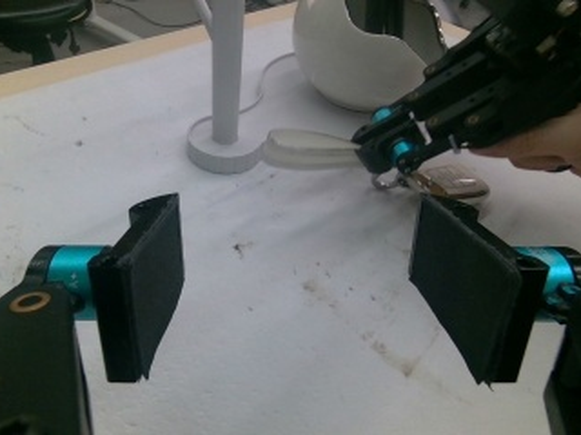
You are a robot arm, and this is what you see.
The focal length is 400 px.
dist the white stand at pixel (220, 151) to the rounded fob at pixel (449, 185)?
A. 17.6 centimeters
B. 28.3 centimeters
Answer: A
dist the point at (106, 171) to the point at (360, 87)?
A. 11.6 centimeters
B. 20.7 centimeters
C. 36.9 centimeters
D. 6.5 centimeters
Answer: B
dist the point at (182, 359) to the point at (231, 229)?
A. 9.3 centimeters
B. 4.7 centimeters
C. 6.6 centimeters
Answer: A
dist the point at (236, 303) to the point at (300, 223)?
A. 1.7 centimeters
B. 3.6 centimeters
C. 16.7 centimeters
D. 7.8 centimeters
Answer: D
